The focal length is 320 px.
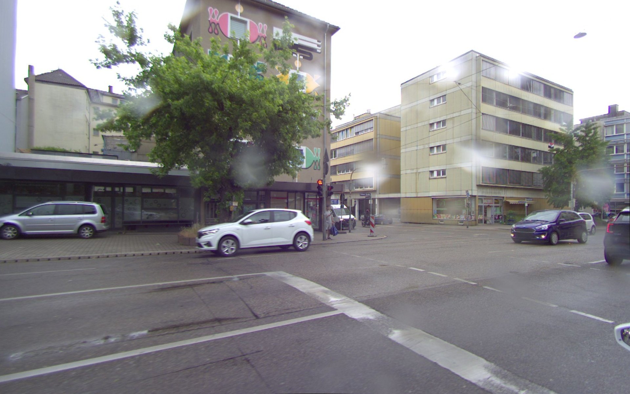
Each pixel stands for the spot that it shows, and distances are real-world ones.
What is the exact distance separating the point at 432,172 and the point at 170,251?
36461mm

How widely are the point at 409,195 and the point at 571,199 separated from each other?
58.0 feet

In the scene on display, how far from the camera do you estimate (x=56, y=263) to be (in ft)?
27.6

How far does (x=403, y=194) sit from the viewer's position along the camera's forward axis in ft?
151

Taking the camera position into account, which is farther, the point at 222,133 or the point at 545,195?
the point at 545,195

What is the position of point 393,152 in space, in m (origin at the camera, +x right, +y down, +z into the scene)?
(12.45, -7.33, 52.66)

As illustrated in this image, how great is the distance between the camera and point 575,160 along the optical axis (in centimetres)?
3766

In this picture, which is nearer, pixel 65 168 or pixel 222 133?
pixel 222 133

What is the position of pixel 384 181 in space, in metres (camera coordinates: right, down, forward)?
(10.71, -2.69, 51.57)

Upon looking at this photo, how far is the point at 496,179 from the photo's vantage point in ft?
128

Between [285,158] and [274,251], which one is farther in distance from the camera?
[285,158]

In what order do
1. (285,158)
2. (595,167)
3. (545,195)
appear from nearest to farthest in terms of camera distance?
(285,158)
(595,167)
(545,195)

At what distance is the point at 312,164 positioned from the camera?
25.3 metres

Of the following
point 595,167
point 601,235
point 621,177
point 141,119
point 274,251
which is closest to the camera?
point 601,235

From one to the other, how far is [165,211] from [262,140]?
8.59 metres

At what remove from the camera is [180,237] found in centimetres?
1329

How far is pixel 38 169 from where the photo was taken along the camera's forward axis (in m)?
15.2

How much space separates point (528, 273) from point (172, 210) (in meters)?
18.5

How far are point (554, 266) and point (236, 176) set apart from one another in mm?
11827

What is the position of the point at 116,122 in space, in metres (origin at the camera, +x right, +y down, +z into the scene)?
(-8.15, -2.99, 13.15)

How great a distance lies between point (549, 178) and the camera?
4137 centimetres

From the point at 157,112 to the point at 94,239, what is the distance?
610cm

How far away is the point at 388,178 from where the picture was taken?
5204 centimetres
